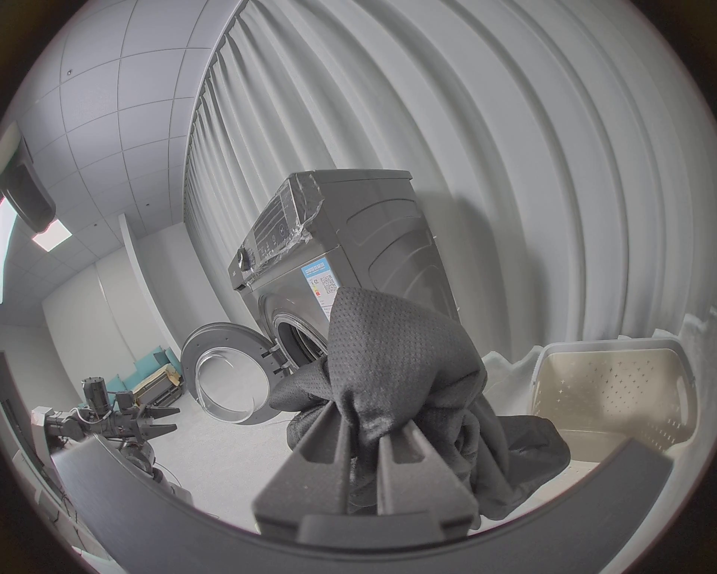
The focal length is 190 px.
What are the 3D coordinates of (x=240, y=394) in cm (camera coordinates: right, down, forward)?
(-47.2, 43.0, 63.5)

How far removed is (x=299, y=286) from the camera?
344 mm

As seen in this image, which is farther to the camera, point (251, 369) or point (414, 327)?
point (251, 369)

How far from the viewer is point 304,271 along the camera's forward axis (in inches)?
12.13

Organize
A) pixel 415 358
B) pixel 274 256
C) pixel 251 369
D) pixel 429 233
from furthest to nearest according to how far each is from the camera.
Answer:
pixel 251 369, pixel 429 233, pixel 274 256, pixel 415 358

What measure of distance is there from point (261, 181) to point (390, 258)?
113.9 centimetres

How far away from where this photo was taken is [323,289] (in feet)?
0.99

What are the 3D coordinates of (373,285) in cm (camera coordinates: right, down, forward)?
(2.3, -0.1, 31.8)

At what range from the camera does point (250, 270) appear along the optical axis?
0.45 metres

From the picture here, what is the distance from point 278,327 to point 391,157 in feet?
2.25

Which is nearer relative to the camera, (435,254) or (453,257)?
(435,254)

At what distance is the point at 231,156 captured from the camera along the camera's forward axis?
1187mm

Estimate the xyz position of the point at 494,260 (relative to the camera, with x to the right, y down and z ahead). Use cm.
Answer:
(46.3, -8.8, 58.0)

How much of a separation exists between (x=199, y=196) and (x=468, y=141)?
3118mm

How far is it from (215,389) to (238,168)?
59.33 inches

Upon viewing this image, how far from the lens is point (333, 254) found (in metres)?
0.27

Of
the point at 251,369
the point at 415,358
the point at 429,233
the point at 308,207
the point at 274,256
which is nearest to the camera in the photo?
the point at 415,358

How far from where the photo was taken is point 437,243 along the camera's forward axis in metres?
0.67

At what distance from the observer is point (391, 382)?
0.204ft

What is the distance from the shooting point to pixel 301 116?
0.75 meters

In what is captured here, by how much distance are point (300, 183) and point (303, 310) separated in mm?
236

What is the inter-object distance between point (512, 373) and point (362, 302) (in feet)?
3.10

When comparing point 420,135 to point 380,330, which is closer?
point 380,330
